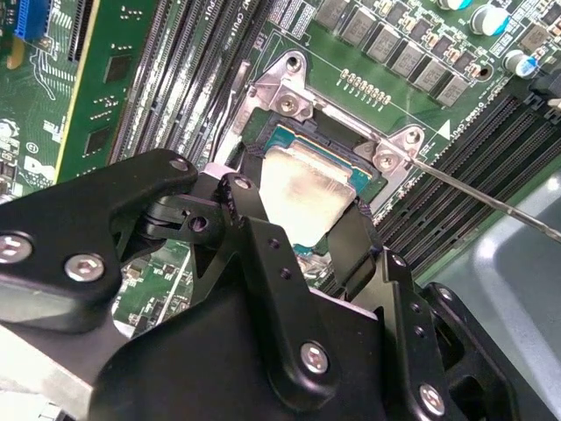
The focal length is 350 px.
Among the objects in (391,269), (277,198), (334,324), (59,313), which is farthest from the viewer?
(277,198)

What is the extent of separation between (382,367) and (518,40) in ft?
0.39

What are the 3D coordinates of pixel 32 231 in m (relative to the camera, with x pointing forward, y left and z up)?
(0.060, 0.043, -0.004)

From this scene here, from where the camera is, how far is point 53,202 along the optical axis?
0.225 feet

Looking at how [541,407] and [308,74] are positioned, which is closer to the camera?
[541,407]

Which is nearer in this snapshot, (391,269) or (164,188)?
(164,188)

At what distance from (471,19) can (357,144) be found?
56 millimetres

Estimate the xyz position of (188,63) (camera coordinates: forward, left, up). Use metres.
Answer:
(0.127, 0.033, 0.053)

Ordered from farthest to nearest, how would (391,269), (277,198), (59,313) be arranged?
(277,198) > (391,269) > (59,313)

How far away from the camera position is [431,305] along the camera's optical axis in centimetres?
10.9

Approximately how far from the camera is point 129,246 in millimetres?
92

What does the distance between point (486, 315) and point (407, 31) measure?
0.395ft

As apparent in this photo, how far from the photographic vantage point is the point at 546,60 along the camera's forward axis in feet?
0.39

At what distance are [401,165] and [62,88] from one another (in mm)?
140

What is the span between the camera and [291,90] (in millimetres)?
128

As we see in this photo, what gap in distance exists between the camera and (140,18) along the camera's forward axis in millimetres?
110

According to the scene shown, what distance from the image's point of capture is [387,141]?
138 mm

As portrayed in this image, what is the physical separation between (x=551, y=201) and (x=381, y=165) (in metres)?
0.08

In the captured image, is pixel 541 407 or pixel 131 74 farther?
pixel 131 74

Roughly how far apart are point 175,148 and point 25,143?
0.222 feet

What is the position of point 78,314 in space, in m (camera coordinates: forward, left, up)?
(0.056, 0.033, -0.017)

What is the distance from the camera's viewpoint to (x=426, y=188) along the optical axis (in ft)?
0.49

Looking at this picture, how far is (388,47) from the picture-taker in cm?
11.6
